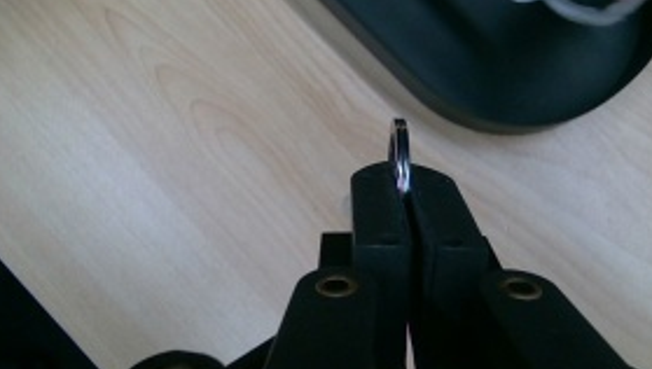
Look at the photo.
Check whether the distance from the camera to the spot at pixel column 162, row 1 is below 500 mm. (yes/no)
yes

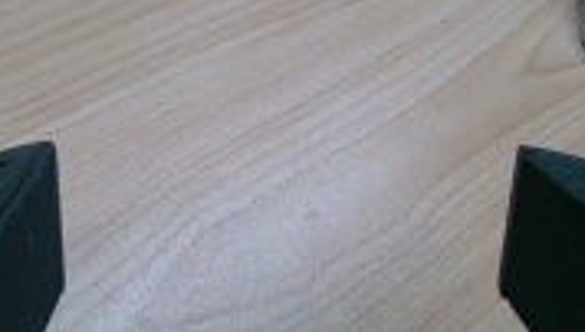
Check whether the distance from the camera to the spot at pixel column 83, row 169 is below 63 mm. (yes/no)
no

